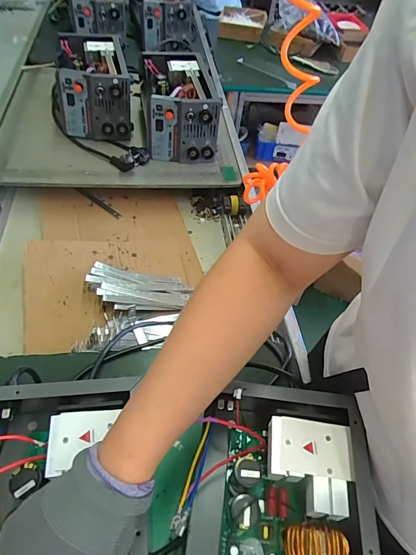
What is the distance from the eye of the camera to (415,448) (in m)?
0.272

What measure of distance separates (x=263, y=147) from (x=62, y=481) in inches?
57.12

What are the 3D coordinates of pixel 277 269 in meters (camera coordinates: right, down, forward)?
(0.062, -0.007, 0.343)

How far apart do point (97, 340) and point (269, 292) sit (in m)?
0.445

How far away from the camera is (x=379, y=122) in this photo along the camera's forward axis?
8.72 inches

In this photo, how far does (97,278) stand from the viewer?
73.8cm

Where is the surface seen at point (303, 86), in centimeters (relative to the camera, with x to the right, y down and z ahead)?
(13.7, -27.4, 55.1)

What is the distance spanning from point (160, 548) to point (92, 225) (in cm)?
63.4

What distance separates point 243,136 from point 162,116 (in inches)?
31.10

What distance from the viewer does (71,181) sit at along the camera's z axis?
870mm

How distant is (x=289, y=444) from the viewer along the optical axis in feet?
1.280

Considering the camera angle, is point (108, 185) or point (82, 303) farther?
point (108, 185)

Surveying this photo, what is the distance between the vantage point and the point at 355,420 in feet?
1.303

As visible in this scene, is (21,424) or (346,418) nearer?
(346,418)

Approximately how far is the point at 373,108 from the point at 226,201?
27.46 inches

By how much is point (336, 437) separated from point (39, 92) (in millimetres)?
1163

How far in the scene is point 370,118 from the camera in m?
0.224

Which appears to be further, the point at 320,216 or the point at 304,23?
the point at 304,23

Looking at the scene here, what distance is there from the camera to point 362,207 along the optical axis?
25.8 centimetres

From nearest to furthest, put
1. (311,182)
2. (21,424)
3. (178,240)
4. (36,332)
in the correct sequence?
(311,182) < (21,424) < (36,332) < (178,240)

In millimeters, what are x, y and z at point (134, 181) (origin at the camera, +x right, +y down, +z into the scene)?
(-169, -221, 887)

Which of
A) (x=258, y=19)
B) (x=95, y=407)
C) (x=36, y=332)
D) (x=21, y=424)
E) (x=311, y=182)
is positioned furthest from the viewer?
(x=258, y=19)

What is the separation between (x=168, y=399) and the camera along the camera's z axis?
28.7 cm
